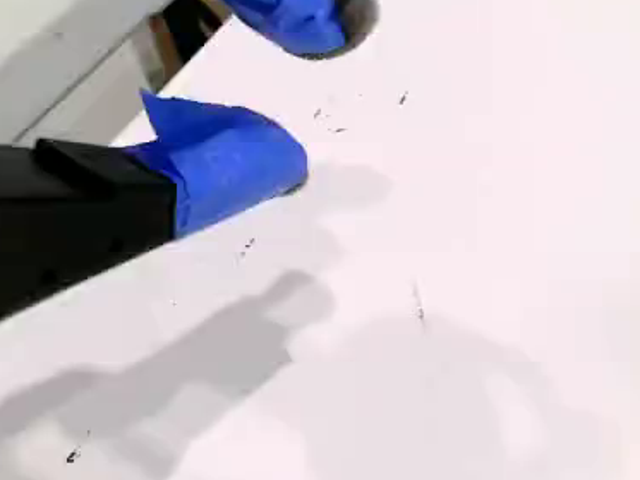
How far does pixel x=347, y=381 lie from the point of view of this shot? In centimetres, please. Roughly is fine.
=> 15 centimetres
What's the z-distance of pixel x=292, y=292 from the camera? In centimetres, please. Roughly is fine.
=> 17 centimetres
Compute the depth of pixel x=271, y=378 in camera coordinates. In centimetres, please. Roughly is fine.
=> 15 centimetres
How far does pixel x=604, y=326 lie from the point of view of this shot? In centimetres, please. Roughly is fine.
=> 14 centimetres
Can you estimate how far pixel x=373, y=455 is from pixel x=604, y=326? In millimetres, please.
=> 52 millimetres
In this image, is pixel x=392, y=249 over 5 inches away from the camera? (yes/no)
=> Yes
